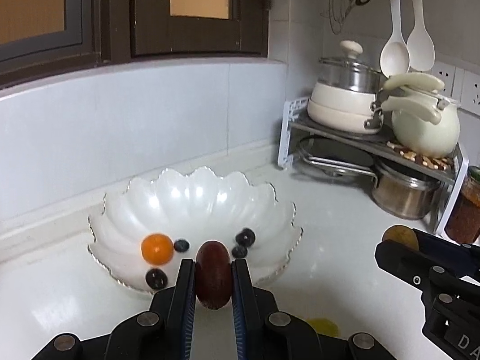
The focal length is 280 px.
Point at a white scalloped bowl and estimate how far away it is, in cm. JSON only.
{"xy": [202, 206], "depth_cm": 46.9}
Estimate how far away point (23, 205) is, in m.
0.363
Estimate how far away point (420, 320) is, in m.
0.267
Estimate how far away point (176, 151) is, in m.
0.514
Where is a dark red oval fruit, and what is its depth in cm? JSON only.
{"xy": [214, 283], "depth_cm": 11.3}
